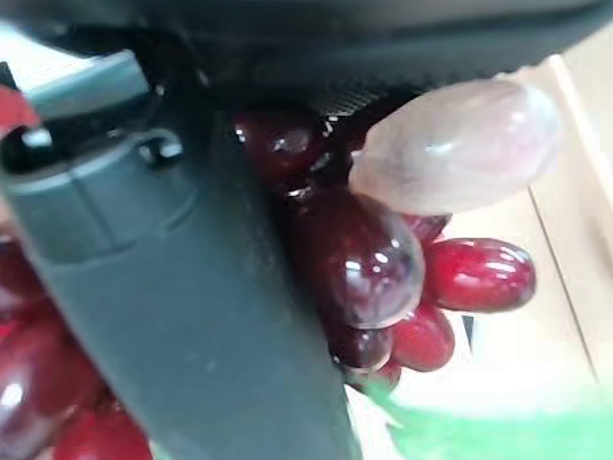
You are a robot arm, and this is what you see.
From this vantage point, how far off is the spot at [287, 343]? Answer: Maybe 69 mm.
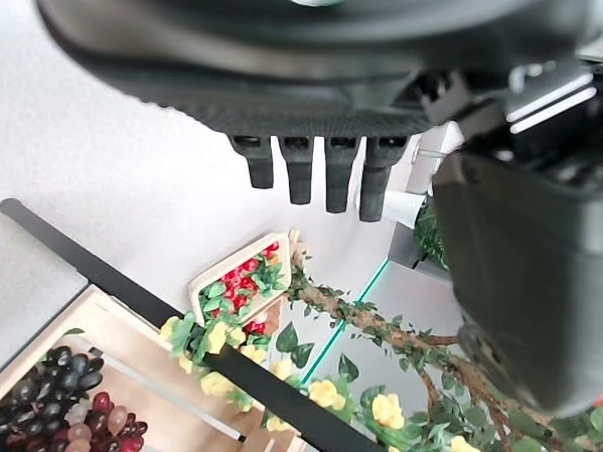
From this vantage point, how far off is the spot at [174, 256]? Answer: Maybe 921 mm.
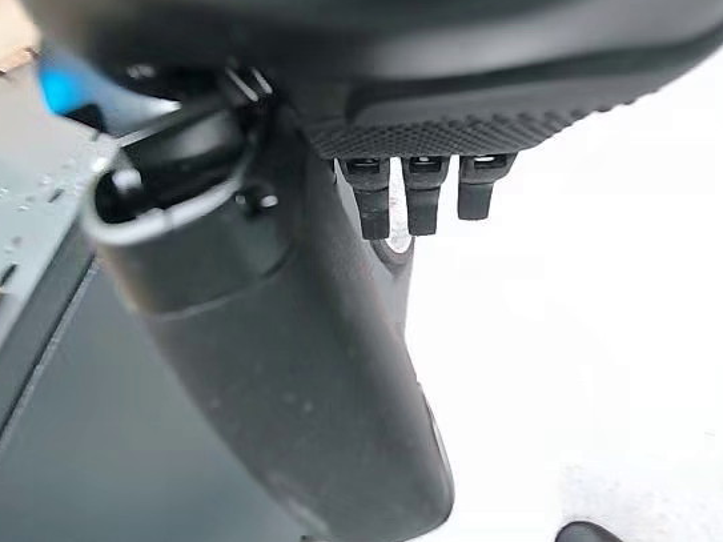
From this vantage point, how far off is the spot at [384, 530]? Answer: Maybe 88 mm.
